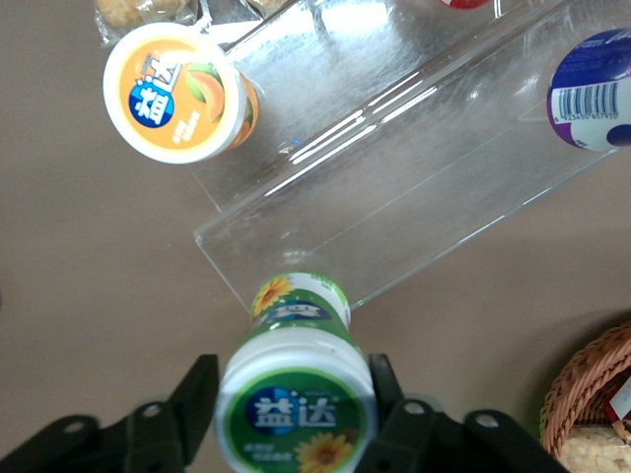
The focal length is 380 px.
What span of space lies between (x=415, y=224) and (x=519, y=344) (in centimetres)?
26.7

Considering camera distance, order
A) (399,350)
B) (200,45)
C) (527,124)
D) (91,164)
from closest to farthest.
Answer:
(200,45)
(527,124)
(91,164)
(399,350)

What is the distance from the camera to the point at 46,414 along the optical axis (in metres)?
0.387

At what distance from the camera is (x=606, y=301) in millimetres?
370

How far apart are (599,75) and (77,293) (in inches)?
16.34

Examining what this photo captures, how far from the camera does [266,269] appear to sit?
197 mm

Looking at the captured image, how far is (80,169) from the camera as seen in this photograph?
1.079 feet

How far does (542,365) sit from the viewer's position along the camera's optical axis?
15.23 inches

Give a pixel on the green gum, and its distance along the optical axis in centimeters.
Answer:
(296, 394), 12.0 centimeters

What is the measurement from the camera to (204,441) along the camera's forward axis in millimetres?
403

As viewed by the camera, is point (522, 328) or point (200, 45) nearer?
point (200, 45)

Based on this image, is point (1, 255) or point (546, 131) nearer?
point (546, 131)

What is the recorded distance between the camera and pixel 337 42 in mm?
301

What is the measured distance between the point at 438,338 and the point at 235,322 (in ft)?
0.658

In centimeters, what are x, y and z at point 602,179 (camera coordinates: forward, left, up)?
(34.0, -25.6, 5.2)

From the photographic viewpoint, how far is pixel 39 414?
387 mm

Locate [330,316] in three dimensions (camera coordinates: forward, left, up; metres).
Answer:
(0.154, -0.004, -0.032)

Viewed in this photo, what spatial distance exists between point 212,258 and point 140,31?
0.104 m
